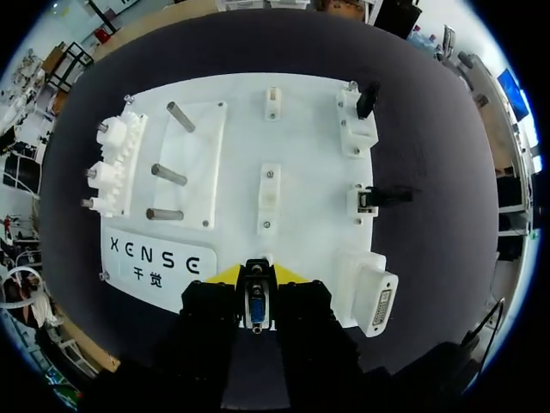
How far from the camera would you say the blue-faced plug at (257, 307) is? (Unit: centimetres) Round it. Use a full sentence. The z-distance from the camera to the blue-faced plug at (257, 307) is 10 centimetres.
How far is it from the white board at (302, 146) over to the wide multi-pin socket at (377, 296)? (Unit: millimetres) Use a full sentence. The real-world distance between the white board at (302, 146) and the wide multi-pin socket at (377, 296) is approximately 129 millimetres.
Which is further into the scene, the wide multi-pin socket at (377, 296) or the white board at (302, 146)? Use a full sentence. Comparing how far the wide multi-pin socket at (377, 296) and the white board at (302, 146) are from the camera, the farther is the white board.
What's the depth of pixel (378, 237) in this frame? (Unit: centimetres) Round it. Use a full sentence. The estimated depth of pixel (378, 237) from the camera is 15 centimetres.
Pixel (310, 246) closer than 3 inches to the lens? no
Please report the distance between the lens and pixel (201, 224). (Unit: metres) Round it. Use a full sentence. Relative to the camera, pixel (201, 224) sits at a depth of 0.14 metres.
